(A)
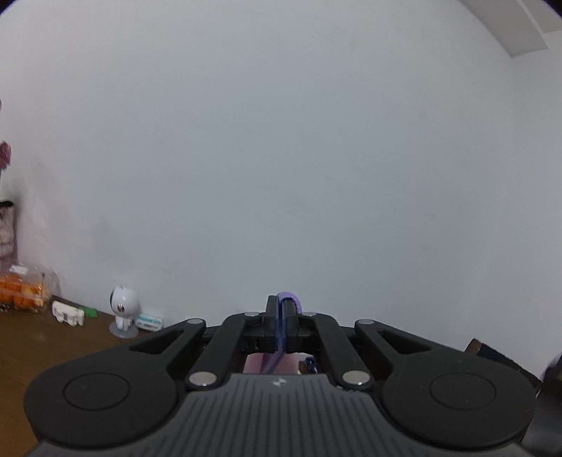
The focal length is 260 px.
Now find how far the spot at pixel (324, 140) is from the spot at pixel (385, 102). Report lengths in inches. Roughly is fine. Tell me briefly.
Approximately 10 inches.

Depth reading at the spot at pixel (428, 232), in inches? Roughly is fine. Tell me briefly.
Close to 32 inches.

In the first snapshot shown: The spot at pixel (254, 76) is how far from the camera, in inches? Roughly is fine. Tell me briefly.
Approximately 24 inches.

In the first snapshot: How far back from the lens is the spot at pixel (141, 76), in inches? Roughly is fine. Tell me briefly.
About 21 inches.

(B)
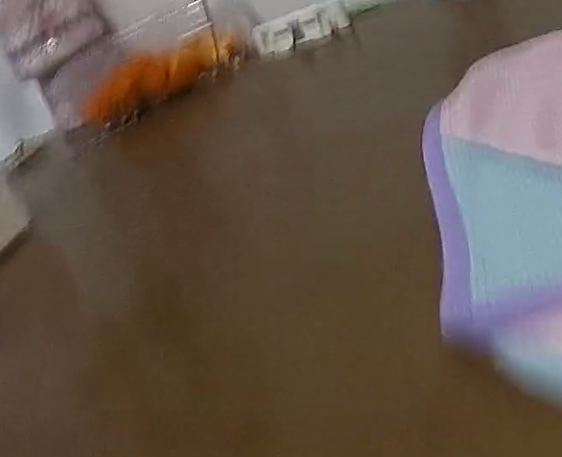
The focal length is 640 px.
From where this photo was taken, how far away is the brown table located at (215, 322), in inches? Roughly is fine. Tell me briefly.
Looks like 11 inches.

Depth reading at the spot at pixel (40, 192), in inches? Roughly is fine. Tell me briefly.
25 inches from the camera.

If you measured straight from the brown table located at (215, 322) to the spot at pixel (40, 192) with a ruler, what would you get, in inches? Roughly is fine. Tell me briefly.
Just about 17 inches.

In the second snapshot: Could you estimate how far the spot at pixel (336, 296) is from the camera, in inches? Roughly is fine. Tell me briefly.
Roughly 10 inches.

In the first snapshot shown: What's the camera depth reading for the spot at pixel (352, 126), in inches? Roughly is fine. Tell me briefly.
Estimated at 27 inches.

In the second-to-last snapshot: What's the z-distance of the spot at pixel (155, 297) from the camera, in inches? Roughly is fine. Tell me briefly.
I'd estimate 26 inches.

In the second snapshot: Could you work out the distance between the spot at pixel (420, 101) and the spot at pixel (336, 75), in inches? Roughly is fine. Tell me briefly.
roughly 5 inches

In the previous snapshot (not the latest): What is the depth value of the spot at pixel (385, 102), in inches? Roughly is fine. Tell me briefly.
I'd say 27 inches.

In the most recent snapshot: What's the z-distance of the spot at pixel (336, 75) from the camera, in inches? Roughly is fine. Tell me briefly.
That's 20 inches.

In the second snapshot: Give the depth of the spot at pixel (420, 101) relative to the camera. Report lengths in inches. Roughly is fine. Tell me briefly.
Looks like 15 inches.

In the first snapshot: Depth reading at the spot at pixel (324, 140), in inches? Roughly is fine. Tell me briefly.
The camera is 27 inches from the spot at pixel (324, 140).

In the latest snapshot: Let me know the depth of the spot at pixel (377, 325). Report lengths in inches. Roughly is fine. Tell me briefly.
About 9 inches from the camera.

